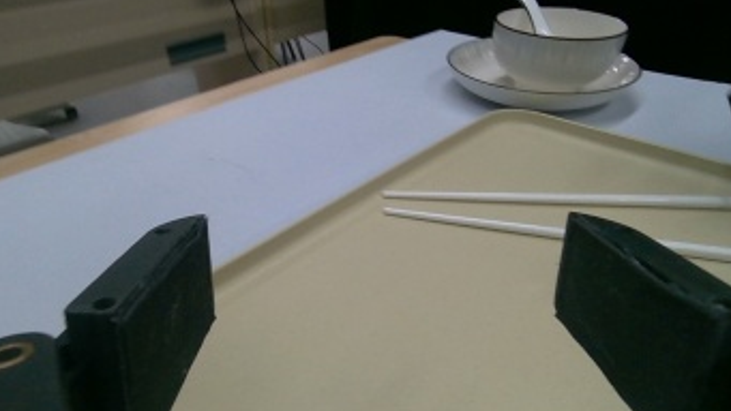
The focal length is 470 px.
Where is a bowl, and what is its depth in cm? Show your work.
Pixel: (554, 63)
Edges: (494, 48), (622, 48)
Apparent size = 622 - 494 = 128 px
Actual size ~ 10.5 cm
Depth = focal length * actual size / apparent size = 470 * 10.5 / 128 = 38.6 cm
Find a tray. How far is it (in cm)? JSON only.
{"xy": [393, 358], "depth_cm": 20.8}
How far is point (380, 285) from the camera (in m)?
0.247
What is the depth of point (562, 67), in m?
0.390
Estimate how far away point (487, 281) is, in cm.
24.7
